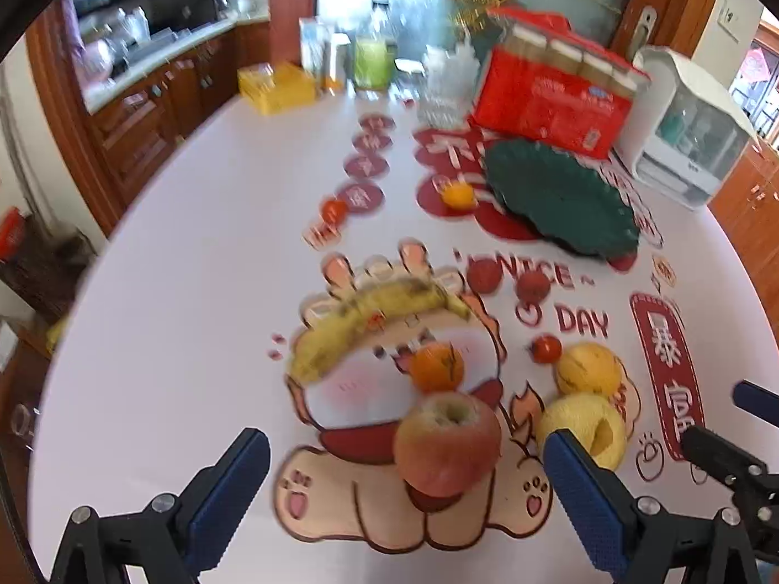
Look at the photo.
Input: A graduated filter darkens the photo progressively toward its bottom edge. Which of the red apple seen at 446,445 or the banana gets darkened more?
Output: the red apple
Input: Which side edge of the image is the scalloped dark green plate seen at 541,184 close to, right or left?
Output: right
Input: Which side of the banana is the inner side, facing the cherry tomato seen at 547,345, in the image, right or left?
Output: right
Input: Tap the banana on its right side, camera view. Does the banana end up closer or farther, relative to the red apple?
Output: farther
